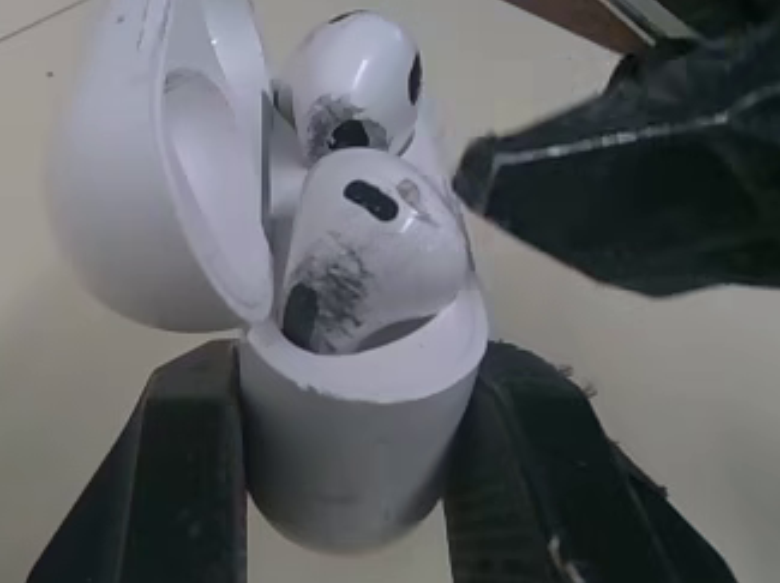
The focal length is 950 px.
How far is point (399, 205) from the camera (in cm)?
7.2
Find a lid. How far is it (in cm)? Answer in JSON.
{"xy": [154, 176], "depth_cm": 6.5}
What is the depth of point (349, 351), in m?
0.073
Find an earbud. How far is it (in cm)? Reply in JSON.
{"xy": [378, 260], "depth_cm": 7.1}
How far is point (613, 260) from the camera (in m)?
0.087
